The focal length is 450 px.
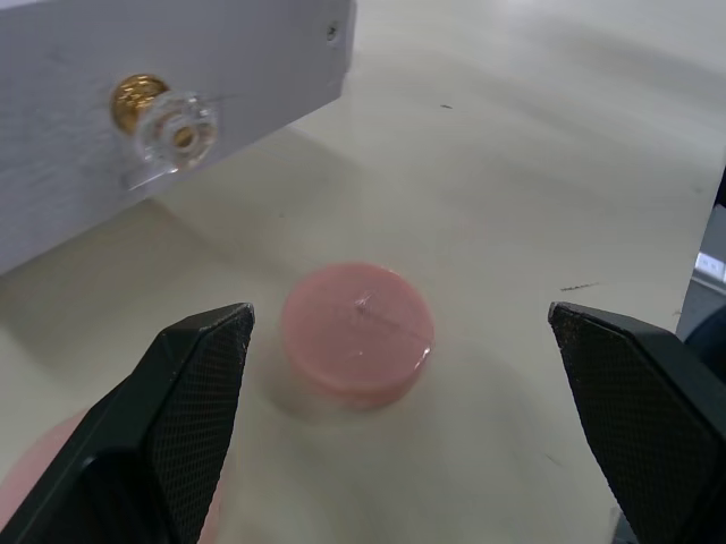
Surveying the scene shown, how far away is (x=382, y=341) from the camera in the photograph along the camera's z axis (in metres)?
0.159

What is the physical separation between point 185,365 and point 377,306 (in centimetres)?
10.7

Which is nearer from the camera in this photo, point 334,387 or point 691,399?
point 691,399

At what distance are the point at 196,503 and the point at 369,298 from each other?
0.110 m

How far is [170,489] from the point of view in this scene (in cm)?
6.1

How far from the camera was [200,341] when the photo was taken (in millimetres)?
75

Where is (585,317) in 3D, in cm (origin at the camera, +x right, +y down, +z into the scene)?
(4.6, 1.0, 8.8)

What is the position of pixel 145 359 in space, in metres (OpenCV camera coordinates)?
(-0.033, 0.014, 0.069)

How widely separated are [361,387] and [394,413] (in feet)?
0.045

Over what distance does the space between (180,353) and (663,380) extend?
0.242ft

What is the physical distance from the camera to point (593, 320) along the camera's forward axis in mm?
86

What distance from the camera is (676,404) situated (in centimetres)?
6.2

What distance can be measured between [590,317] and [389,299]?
3.60 inches

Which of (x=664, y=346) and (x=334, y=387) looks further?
(x=334, y=387)

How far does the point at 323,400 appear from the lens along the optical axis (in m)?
0.148

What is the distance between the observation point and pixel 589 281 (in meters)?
0.201

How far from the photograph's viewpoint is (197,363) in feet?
0.234

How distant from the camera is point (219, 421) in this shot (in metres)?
0.079

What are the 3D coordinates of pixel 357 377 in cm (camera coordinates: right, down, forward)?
(0.0, 3.7, 15.0)
